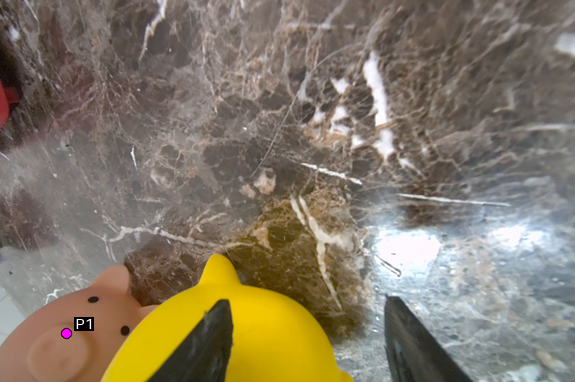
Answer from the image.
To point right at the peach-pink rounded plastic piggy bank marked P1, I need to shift 0.181m left and 0.095m down.
